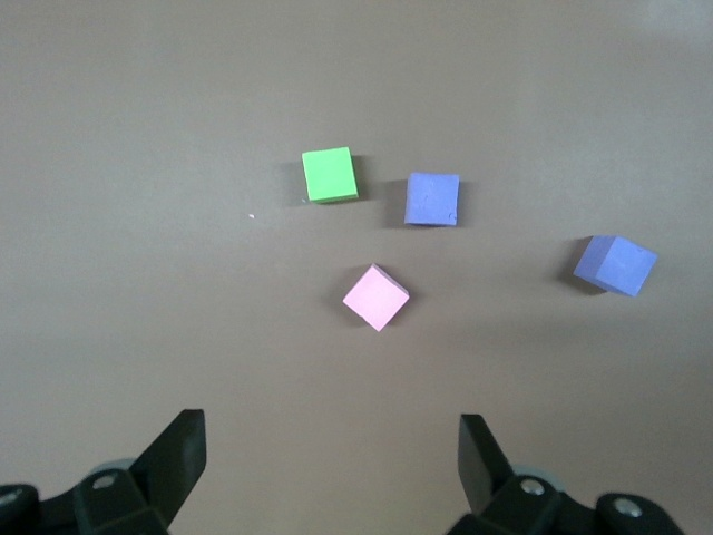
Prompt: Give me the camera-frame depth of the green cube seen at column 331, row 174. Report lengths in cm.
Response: 53.7

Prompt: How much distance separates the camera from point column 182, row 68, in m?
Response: 0.586

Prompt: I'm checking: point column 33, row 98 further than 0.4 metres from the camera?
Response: Yep.

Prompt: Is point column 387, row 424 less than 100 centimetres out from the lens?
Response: Yep.

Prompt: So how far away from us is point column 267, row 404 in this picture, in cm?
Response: 63.3

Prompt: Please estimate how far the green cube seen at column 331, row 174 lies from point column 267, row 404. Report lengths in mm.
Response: 344

